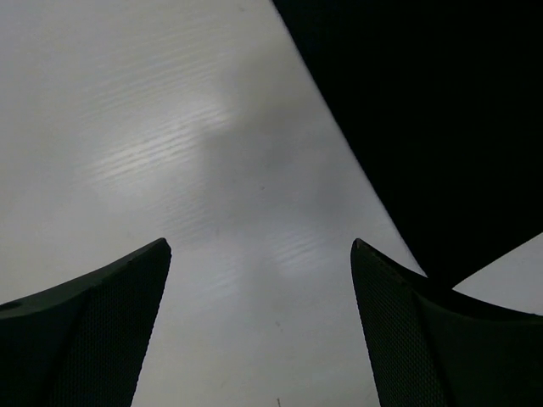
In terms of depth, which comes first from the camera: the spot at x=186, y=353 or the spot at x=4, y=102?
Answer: spot at x=4, y=102
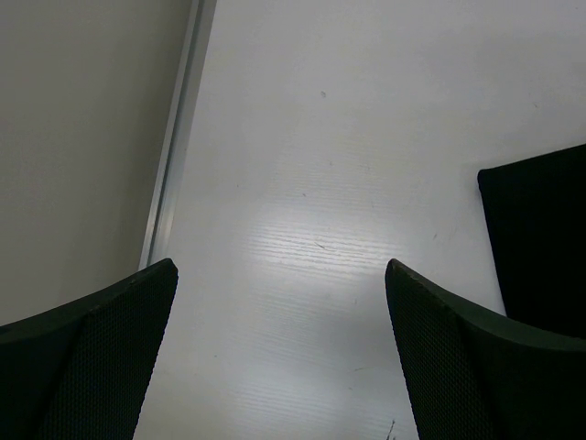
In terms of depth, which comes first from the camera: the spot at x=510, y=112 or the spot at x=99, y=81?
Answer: spot at x=510, y=112
